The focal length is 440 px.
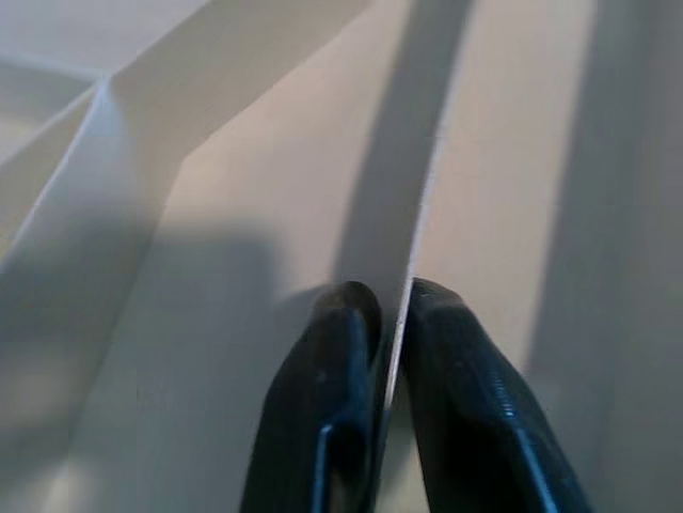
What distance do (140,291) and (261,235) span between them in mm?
35

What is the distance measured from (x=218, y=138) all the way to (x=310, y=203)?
0.120 ft

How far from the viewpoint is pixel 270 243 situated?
0.389 ft

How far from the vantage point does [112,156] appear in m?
0.110

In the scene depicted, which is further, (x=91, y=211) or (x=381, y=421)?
(x=91, y=211)

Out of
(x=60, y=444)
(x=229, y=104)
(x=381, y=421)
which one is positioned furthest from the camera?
(x=229, y=104)

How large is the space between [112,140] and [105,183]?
0.011 m

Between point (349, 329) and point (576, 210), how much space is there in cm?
8.3

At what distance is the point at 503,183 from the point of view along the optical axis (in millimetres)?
116

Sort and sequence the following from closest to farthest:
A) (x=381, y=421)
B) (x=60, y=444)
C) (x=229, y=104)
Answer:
(x=381, y=421)
(x=60, y=444)
(x=229, y=104)

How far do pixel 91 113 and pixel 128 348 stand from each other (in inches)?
2.42

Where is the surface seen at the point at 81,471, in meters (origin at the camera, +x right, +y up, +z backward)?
(-0.063, -0.051, -0.102)

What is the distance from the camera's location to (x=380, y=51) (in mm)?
139

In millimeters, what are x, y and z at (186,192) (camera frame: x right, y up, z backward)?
(-46, 19, -124)

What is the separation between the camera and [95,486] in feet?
0.335

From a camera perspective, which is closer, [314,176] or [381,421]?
[381,421]

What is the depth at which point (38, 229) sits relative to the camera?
0.333ft

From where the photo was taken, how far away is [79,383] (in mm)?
104

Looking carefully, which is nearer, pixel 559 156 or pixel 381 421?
pixel 381 421

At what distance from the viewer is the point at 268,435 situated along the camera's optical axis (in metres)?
0.061

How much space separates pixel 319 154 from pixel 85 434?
0.094m

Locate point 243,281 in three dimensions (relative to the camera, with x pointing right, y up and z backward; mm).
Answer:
(-27, -6, -116)

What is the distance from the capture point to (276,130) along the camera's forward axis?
5.20 inches
